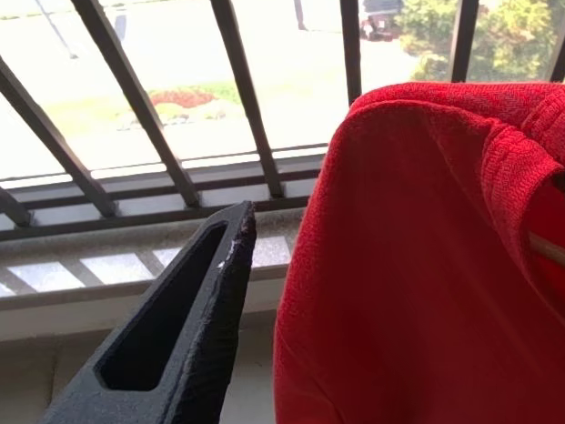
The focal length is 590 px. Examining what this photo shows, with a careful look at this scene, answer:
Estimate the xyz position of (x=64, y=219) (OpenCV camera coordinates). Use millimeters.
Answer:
(-336, 13, 984)

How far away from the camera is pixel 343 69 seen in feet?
2.540

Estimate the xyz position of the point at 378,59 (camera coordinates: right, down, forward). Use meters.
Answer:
(0.125, -0.196, 0.756)

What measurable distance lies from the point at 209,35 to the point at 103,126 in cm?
23.5

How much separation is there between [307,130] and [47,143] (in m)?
0.352

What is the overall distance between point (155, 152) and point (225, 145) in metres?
0.106

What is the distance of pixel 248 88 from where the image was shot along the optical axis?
2.470ft

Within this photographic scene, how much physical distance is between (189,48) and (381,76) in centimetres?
24.3

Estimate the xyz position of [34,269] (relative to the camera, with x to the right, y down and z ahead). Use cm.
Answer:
(-39.5, 9.4, 101.5)

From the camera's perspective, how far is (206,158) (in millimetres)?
938

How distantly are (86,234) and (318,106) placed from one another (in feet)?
1.478

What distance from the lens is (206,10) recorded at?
0.689 meters

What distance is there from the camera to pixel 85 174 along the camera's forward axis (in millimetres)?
906

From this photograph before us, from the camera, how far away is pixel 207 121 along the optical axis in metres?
0.864

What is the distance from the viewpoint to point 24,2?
688 mm

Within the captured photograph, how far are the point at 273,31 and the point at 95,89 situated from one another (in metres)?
0.251

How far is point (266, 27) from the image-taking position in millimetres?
713

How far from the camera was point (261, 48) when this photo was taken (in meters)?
0.740
